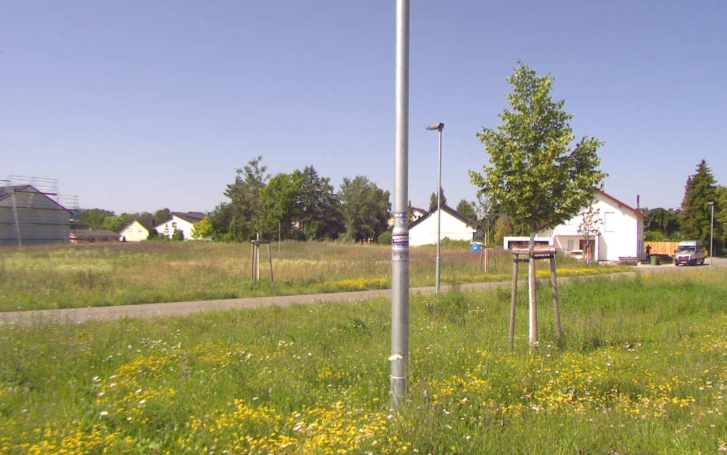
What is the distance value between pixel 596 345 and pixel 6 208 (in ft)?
273

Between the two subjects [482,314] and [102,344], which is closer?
[102,344]

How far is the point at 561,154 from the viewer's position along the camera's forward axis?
9524 mm

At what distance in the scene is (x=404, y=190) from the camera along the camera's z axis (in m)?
4.26

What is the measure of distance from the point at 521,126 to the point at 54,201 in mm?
84157

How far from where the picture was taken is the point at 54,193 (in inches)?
3144

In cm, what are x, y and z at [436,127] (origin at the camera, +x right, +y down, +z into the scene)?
(228, -296, 1737)

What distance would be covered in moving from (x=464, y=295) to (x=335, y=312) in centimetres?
407

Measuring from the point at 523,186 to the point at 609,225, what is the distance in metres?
60.4

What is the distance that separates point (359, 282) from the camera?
69.6 ft

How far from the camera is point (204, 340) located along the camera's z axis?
8.77 meters

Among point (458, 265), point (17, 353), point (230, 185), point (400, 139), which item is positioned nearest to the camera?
point (400, 139)

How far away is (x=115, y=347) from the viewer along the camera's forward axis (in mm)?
8545

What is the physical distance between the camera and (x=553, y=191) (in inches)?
347

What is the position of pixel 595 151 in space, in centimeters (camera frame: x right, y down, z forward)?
(372, -118, 889)

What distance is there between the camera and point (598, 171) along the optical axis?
8.79 meters

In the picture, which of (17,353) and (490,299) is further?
(490,299)

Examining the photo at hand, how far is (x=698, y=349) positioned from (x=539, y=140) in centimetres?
384

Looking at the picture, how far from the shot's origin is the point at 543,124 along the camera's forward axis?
29.8ft

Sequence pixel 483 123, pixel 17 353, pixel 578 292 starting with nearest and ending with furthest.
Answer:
pixel 17 353
pixel 483 123
pixel 578 292

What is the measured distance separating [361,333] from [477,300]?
607 centimetres

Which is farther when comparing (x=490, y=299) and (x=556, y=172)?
(x=490, y=299)

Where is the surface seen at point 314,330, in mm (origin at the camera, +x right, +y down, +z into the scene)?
(-758, 1573, 8937)
